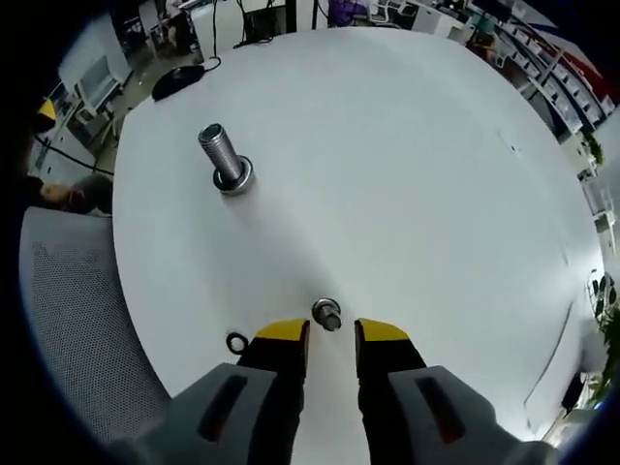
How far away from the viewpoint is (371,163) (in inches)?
7.25

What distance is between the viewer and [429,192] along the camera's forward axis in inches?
7.06

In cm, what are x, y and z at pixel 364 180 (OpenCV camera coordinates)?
(3.6, -4.5, 17.8)

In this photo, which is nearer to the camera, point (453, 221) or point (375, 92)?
point (453, 221)

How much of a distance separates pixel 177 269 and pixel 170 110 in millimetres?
255

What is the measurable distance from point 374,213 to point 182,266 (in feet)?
0.570

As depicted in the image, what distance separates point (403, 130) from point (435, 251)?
14.0cm

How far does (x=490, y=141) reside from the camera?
220 mm

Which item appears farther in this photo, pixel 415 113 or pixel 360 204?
pixel 415 113

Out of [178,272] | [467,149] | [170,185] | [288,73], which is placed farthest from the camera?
[288,73]

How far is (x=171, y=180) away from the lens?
17.0 centimetres

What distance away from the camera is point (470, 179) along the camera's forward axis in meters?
0.190

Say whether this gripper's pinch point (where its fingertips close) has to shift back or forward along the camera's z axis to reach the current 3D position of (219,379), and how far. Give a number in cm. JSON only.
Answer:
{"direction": "back", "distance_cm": 7.9}

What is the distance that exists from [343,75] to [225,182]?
0.758 feet

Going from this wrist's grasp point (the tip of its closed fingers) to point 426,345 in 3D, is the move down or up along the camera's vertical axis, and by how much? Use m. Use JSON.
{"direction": "down", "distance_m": 0.041}

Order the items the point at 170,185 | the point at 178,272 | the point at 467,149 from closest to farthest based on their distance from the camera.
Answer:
the point at 178,272 < the point at 170,185 < the point at 467,149

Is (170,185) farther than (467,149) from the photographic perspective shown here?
No

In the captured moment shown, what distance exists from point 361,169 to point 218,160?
12.4 cm

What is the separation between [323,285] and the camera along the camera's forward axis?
149mm

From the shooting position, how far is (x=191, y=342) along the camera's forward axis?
0.127m

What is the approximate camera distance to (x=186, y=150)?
7.15 inches

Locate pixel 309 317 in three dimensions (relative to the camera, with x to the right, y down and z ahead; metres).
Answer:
(-0.011, 0.064, 0.142)

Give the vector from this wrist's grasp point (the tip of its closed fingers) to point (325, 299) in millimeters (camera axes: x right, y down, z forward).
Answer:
(-10, -5, 18)

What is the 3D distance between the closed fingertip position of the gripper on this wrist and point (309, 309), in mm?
28

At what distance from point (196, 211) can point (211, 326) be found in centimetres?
10.3

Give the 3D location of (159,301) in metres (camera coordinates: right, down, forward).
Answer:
(-0.152, 0.065, 0.134)

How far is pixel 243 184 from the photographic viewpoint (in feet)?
0.506
